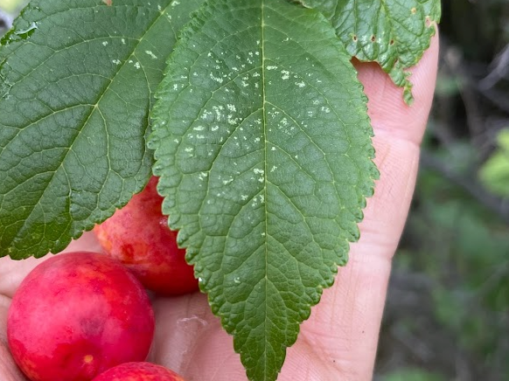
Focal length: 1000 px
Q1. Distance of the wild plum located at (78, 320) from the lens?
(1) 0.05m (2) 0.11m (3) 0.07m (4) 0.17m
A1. (4) 0.17m

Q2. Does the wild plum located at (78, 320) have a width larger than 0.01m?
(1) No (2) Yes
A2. (2) Yes

